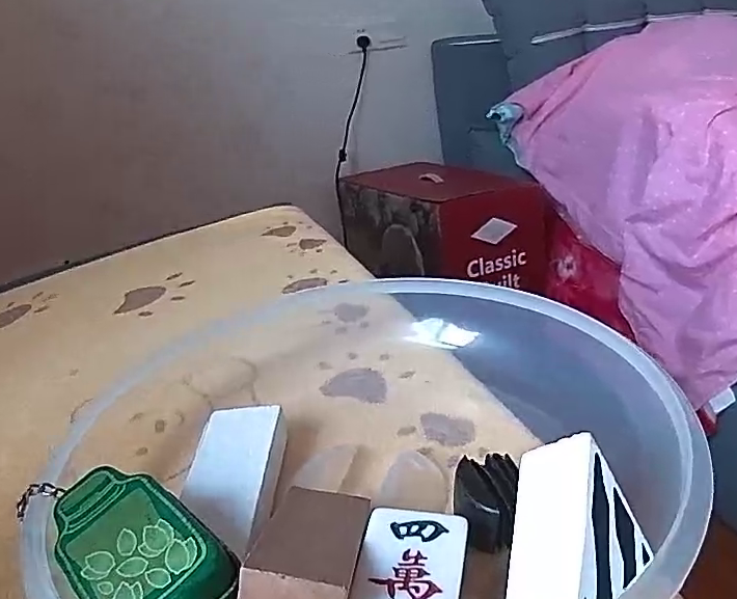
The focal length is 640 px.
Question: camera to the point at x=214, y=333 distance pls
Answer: 28.6 centimetres

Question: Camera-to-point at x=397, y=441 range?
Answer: 24.8 centimetres

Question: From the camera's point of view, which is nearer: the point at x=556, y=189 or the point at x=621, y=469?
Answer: the point at x=621, y=469

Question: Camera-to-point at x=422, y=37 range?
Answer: 177.6 centimetres

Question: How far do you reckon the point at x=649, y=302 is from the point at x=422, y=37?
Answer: 106.3 centimetres

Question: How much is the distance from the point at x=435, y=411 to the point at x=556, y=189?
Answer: 126.5 centimetres

